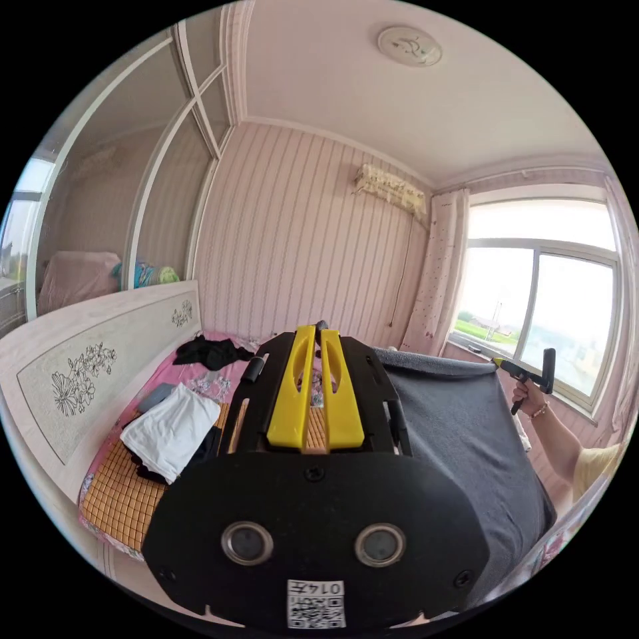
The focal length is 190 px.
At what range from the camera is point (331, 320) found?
252.3cm

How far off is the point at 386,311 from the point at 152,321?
2.88 m

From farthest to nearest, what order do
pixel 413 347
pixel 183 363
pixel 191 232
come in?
pixel 413 347 > pixel 191 232 > pixel 183 363

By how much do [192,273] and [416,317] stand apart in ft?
10.49

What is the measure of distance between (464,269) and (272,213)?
8.802 feet

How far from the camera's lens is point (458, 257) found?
2063mm

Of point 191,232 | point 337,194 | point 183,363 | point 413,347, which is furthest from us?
point 413,347

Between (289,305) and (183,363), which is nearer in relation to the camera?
(183,363)

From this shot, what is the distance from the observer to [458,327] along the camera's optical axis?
2317 mm

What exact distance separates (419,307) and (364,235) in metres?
1.36

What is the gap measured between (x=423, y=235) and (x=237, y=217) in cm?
272.8

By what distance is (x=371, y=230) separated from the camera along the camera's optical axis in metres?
2.33

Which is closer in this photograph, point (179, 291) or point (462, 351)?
point (179, 291)

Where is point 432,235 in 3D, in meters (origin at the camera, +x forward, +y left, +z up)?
(2.427, -1.746, 1.402)

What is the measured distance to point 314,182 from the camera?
1.95 metres

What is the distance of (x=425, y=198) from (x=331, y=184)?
1.62 m

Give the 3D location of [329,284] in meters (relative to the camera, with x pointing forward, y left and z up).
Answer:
(2.427, -0.114, 0.534)

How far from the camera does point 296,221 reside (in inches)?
81.29

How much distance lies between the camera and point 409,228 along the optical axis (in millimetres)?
2460

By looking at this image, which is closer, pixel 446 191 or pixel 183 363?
pixel 183 363

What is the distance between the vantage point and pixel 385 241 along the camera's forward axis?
7.979 ft

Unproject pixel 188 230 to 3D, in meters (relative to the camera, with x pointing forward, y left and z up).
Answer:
(1.724, 1.571, 1.120)

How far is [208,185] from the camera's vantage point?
63.50 inches
